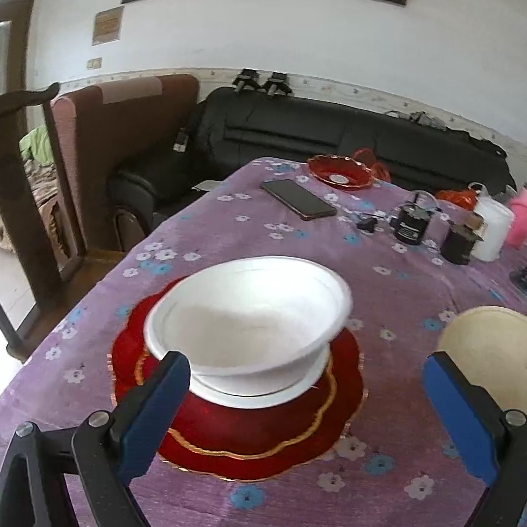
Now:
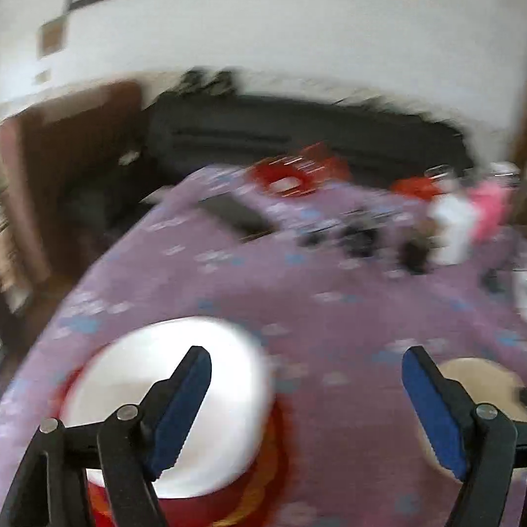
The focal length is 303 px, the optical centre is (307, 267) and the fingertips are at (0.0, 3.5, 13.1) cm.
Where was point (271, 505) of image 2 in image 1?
[325, 435]
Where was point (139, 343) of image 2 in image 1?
[226, 274]
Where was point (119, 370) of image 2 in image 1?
[201, 297]
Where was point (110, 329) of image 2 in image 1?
[184, 270]
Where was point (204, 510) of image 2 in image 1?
[264, 427]
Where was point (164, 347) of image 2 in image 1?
[252, 277]
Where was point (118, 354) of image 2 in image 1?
[201, 283]
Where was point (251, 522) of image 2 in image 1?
[306, 449]
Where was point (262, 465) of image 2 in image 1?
[324, 391]
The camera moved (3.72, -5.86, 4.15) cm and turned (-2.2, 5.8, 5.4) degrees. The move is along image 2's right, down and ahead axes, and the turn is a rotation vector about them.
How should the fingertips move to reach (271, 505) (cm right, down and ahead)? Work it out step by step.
Match in image 1: (325, 435)
Lens distortion: too large to triangulate
Estimated depth ≈ 15.7 cm
Right of the camera ≈ -2.4 cm
Down from the camera ≈ 16.1 cm
From the fingertips = (right, down, depth) - fingertips = (-2.4, 16.1, 15.7) - (0.0, 3.5, 13.1) = (-2.4, 12.6, 2.6) cm
Between the fingers? no
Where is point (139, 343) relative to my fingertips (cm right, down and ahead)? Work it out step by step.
Match in image 1: (226, 274)
Lens distortion: too large to triangulate
Estimated depth ≈ 21.3 cm
Right of the camera ≈ -13.6 cm
Down from the camera ≈ 6.2 cm
From the fingertips = (right, down, depth) - fingertips = (-13.6, 6.2, 21.3) - (0.0, 3.5, 13.1) = (-13.6, 2.7, 8.2) cm
Between the fingers? no
